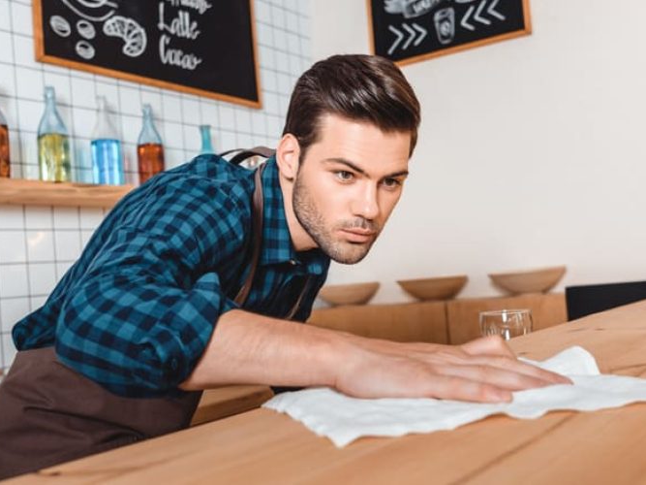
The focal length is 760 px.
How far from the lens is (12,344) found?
86.1 inches

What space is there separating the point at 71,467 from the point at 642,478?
0.33 metres

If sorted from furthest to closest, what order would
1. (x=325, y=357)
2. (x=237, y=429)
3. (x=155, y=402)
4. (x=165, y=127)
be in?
(x=165, y=127) > (x=155, y=402) > (x=325, y=357) > (x=237, y=429)

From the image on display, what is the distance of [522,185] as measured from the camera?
3085 mm

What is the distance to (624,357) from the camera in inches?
31.4

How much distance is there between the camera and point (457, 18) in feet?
10.7

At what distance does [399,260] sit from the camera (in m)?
3.44

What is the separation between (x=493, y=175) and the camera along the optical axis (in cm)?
317

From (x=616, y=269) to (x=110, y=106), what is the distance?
1934mm

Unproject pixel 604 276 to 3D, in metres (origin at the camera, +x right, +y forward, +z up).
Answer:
(1.08, 2.87, -0.13)

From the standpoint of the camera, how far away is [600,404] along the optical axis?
20.4 inches

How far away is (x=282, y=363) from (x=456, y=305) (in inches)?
93.0

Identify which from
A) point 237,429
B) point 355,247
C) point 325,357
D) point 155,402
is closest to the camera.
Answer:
point 237,429

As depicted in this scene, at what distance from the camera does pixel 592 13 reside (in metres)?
2.91

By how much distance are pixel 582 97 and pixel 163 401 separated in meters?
2.41

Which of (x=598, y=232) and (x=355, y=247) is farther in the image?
(x=598, y=232)

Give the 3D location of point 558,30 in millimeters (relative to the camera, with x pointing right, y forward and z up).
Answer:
(937, 2990, 842)

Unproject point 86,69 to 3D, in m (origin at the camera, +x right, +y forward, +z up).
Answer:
(-0.78, 2.54, 0.57)

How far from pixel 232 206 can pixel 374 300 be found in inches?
97.0

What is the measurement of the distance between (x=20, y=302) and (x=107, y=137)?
24.3 inches

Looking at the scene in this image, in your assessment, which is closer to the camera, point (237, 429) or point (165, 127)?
point (237, 429)

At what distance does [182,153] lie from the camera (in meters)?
2.84

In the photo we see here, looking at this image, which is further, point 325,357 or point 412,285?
point 412,285
